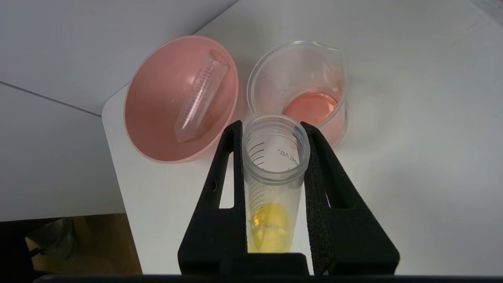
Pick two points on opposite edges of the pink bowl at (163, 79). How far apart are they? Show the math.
Actual size: about 14.9 cm
Opposite edges: (146, 156), (217, 42)
Size in the image = sqrt((217 - 146)^2 + (156 - 42)^2) = 134 px
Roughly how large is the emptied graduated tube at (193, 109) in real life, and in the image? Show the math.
Actual size: about 11.3 cm
Opposite edges: (178, 141), (217, 61)
Size in the image = sqrt((217 - 178)^2 + (141 - 61)^2) = 89 px
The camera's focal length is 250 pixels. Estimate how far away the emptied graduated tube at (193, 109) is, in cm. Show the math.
Depth = focal length * actual size / size in the image = 250 * 11.3 / 89 = 31.7 cm
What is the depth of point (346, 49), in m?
0.302
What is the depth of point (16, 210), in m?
0.568
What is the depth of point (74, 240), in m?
1.358
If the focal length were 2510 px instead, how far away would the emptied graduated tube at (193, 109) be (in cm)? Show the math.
Depth = focal length * actual size / size in the image = 2510 * 11.3 / 89 = 318.7 cm
